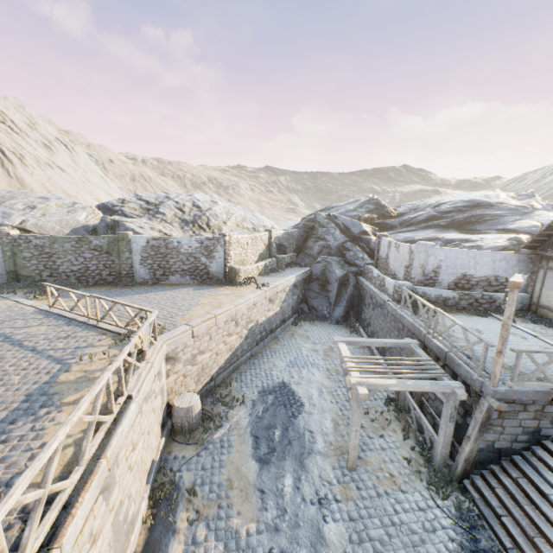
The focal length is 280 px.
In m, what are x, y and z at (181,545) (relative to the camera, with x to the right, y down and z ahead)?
(-2.27, 6.45, 6.62)

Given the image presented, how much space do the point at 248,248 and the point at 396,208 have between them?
22.3 m

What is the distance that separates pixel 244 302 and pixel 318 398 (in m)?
5.71

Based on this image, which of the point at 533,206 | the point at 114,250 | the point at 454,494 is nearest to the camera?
the point at 454,494

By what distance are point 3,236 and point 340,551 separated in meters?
21.2

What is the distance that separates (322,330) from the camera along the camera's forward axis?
1912 centimetres

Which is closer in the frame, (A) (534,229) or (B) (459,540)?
(B) (459,540)

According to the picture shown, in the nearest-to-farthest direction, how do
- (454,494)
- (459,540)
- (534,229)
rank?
(459,540)
(454,494)
(534,229)

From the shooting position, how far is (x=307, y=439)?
387 inches

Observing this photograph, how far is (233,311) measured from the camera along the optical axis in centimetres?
1330

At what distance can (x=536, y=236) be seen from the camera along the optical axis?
39.3ft

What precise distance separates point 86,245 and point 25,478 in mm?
15915

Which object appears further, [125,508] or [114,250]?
[114,250]

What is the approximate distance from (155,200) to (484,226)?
29913 mm

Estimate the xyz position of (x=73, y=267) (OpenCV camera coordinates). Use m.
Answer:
(-12.22, -0.54, 16.61)

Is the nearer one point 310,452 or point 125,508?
point 125,508

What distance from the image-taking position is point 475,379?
26.4 feet

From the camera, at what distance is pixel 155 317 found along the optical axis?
9172mm

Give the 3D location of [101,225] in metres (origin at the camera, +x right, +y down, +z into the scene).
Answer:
(-12.31, -3.62, 19.45)

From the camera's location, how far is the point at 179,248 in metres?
17.3

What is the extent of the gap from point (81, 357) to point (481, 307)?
16945 mm

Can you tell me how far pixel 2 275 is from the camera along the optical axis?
637 inches

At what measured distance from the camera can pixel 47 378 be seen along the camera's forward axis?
297 inches
